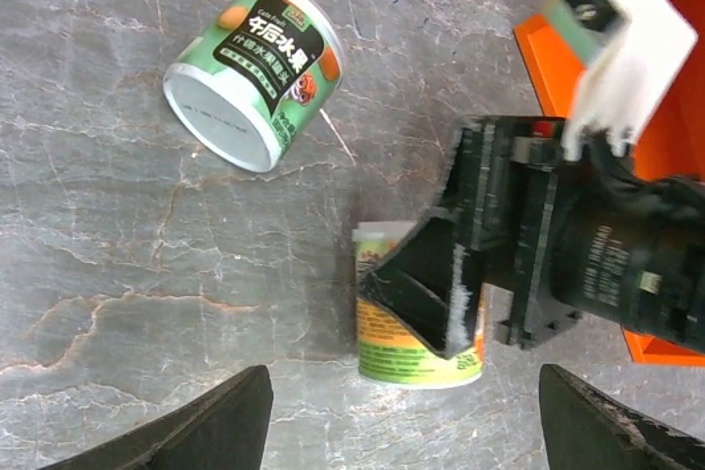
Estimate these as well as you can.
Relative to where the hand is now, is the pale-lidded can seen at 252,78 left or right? left
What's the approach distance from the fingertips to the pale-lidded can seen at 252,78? 5.9 in
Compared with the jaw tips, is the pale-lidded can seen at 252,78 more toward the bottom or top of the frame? top
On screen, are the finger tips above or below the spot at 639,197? below
